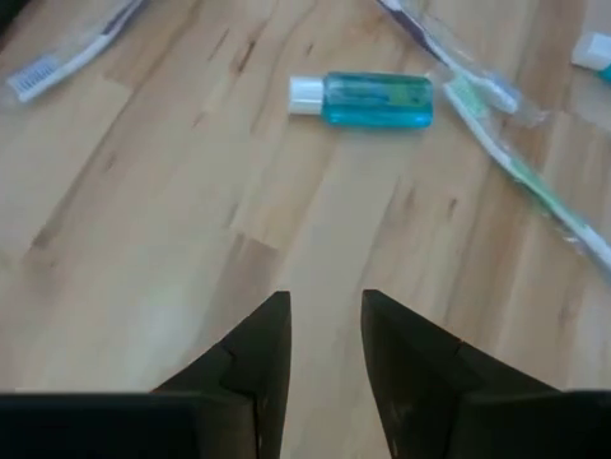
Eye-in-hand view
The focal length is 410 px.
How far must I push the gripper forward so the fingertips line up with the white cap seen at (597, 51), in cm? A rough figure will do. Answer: 22 centimetres
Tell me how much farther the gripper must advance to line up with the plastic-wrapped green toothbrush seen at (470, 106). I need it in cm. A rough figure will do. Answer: 18 centimetres
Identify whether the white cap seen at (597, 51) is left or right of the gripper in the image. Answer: right
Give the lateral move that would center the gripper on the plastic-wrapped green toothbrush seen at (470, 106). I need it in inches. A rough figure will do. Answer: right: 4 inches
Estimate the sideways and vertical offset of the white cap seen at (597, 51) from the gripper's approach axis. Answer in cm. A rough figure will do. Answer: right: 20 centimetres, then up: 8 centimetres
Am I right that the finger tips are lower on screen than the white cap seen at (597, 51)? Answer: yes
